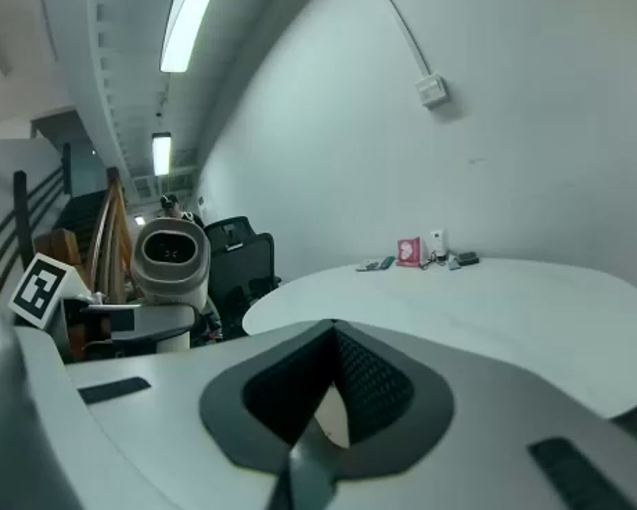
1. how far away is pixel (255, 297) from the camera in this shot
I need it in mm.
1385 mm
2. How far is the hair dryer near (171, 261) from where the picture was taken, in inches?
6.7 in
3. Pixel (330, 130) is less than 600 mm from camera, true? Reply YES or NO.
NO
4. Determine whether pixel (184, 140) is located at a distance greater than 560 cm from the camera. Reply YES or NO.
NO
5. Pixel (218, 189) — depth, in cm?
249.2 cm
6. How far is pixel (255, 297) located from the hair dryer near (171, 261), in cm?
127.9 cm
